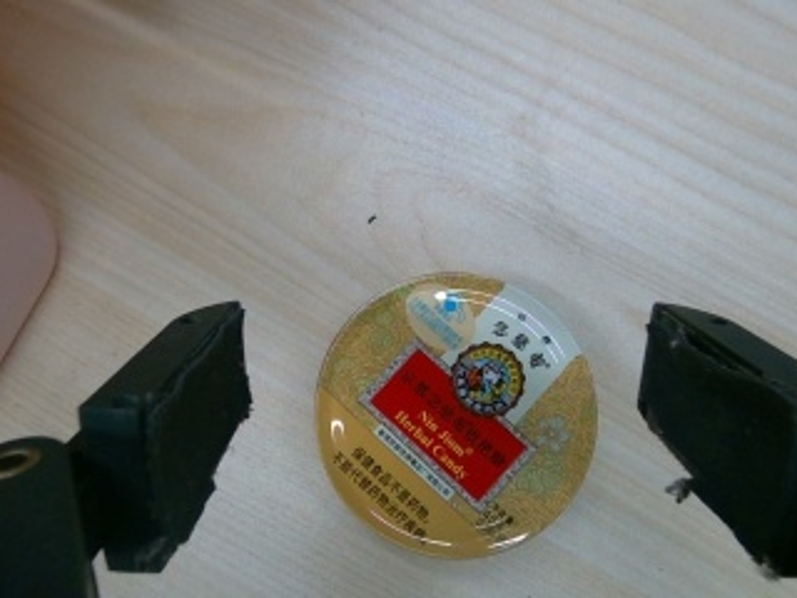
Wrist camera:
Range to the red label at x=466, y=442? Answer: It's roughly 13.2 centimeters from the lens.
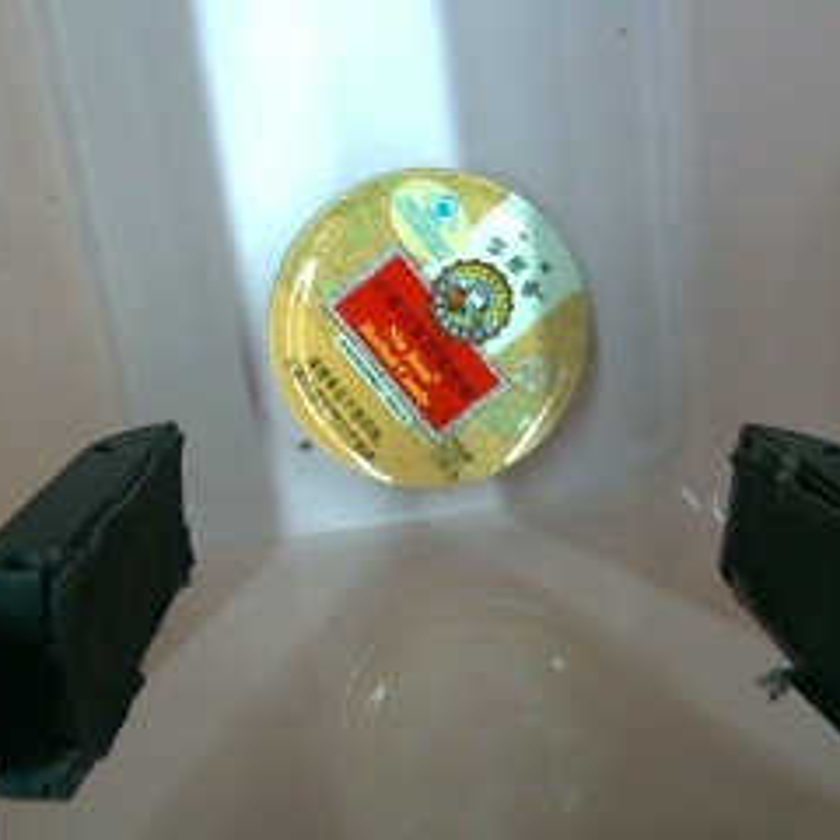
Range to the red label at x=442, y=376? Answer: It's roughly 16.6 centimeters from the lens.
